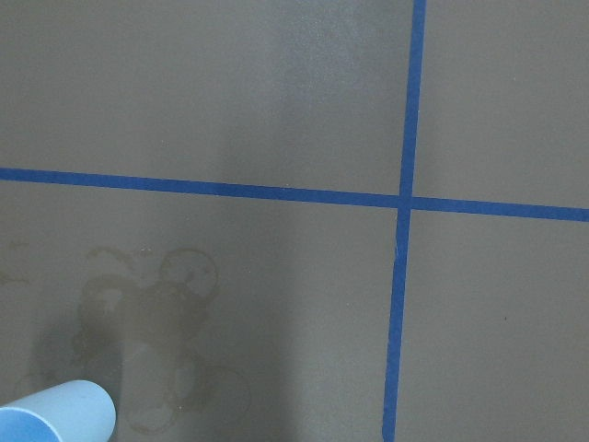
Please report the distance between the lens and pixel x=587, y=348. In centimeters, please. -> 32.3
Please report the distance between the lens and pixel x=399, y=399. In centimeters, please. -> 32.7
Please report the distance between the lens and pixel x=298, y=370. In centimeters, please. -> 33.1
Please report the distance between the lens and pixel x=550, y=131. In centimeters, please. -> 32.7
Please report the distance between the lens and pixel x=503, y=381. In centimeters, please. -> 32.5
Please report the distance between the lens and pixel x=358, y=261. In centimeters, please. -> 33.1
